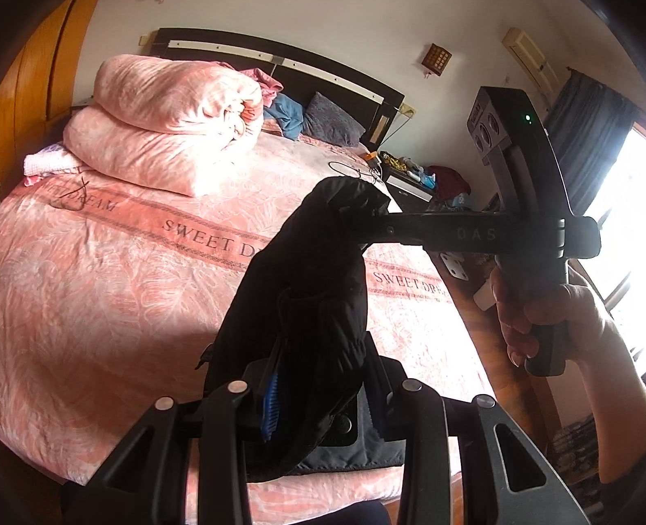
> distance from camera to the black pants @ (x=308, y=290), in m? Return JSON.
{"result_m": 0.121}
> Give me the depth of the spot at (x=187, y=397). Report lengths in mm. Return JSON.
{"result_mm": 305}
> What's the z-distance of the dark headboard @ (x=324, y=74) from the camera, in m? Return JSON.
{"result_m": 1.403}
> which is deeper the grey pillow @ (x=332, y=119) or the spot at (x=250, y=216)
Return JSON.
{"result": "grey pillow @ (x=332, y=119)"}
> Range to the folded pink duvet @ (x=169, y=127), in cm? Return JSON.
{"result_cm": 51.1}
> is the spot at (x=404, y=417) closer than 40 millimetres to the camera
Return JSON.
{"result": false}
